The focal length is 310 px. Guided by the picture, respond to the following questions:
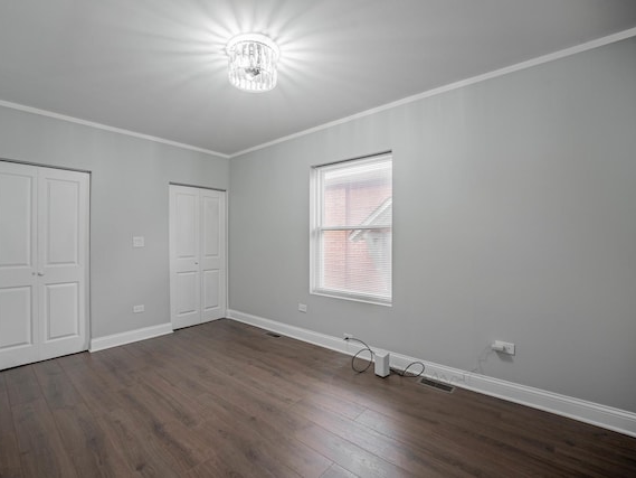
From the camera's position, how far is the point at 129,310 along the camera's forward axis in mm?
3912

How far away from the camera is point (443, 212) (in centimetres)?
296

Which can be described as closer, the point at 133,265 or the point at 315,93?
the point at 315,93

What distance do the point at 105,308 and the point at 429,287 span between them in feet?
12.4

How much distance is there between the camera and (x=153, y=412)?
2.35 m

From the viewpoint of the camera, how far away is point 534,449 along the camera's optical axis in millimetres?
2008

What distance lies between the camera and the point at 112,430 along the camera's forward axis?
2.12 metres

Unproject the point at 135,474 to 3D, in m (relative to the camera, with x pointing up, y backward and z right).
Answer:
(-1.35, -1.74, -1.05)

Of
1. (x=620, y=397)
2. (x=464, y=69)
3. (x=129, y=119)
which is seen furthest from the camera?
(x=129, y=119)

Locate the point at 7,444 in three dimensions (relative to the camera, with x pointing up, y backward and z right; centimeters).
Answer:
(-135, -195, -204)

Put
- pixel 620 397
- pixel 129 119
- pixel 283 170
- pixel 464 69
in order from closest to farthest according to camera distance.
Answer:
pixel 620 397, pixel 464 69, pixel 129 119, pixel 283 170

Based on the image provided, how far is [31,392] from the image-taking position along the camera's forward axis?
262cm

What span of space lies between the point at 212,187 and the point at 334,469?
13.6 feet

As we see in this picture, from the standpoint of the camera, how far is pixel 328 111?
135 inches

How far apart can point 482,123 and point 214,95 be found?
8.16 feet

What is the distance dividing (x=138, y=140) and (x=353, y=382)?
394 centimetres

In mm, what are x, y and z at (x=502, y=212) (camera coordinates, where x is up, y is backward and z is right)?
(226, -2658, 1540)

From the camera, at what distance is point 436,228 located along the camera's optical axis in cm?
299

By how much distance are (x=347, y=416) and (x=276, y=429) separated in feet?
1.76

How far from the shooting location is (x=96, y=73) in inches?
99.6

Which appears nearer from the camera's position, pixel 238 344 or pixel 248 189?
pixel 238 344

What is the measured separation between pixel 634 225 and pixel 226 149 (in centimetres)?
460
